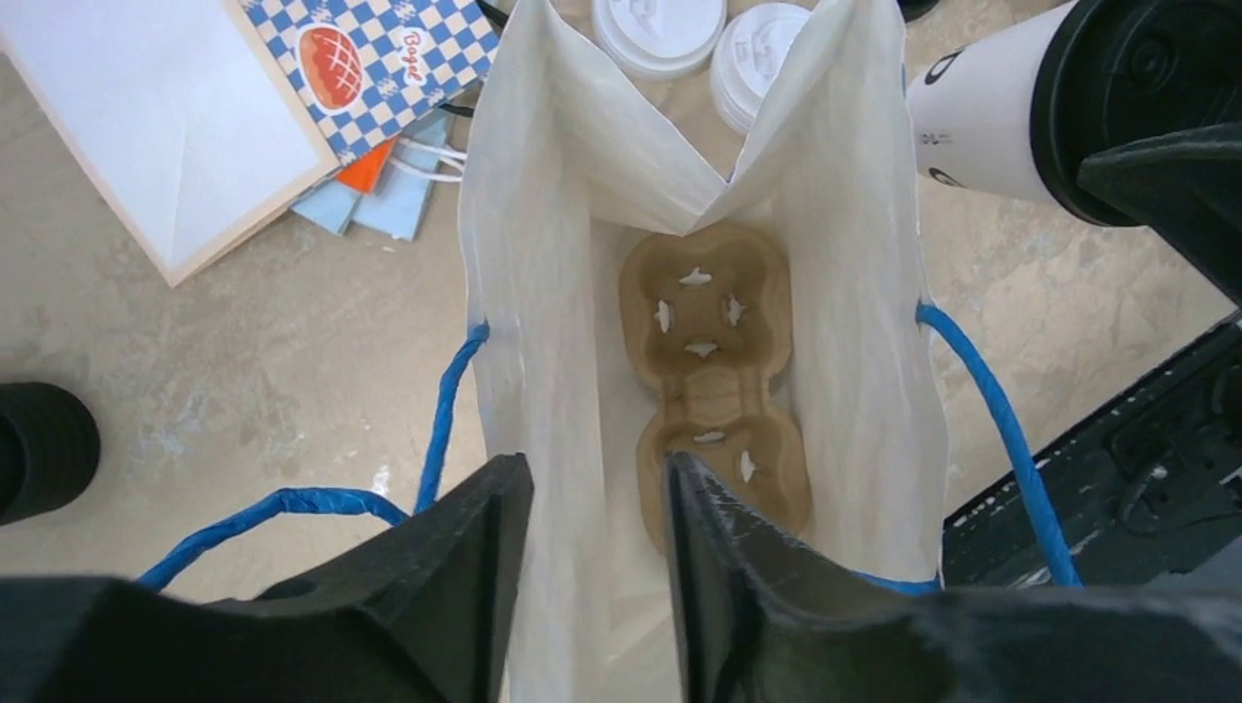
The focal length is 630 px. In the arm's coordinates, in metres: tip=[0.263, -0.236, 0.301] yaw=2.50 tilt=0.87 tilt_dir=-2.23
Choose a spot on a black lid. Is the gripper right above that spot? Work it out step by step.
Black lid: pixel (1140, 69)
Spot straight below the gripper: (608, 409)
Offset right in the image ≈ 0.175 m
Offset up in the image ≈ 0.121 m
Image right, in the arm's axes = (cos(yaw), sin(yaw)) = (cos(2.50), sin(2.50)) = (-0.801, 0.598)
Image up, in the arm's axes = (-sin(yaw), cos(yaw)) = (-0.598, -0.801)
Move = offset right × image right + offset up × image up = 0.175 × (-0.801, 0.598) + 0.121 × (-0.598, -0.801) = (-0.213, 0.008) m
New position = tip + move = (0.263, -0.236) + (-0.213, 0.008) = (0.050, -0.228) m
Distance to move = √((-0.213)² + 0.008²) = 0.213 m
Lined up (within 0.02 m)? 0.213 ≥ 0.02, so no
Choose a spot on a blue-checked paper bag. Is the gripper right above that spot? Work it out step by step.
Blue-checked paper bag: pixel (377, 57)
Spot straight below the gripper: (608, 409)
Offset right in the image ≈ -0.148 m
Offset up in the image ≈ 0.224 m
Image right, in the arm's axes = (cos(yaw), sin(yaw)) = (cos(2.50), sin(2.50)) = (-0.801, 0.598)
Image up, in the arm's axes = (-sin(yaw), cos(yaw)) = (-0.598, -0.801)
Move = offset right × image right + offset up × image up = -0.148 × (-0.801, 0.598) + 0.224 × (-0.598, -0.801) = (-0.015, -0.268) m
New position = tip + move = (0.263, -0.236) + (-0.015, -0.268) = (0.248, -0.504) m
Distance to move = √((-0.015)² + (-0.268)²) = 0.268 m
Lined up (within 0.02 m)? 0.268 ≥ 0.02, so no
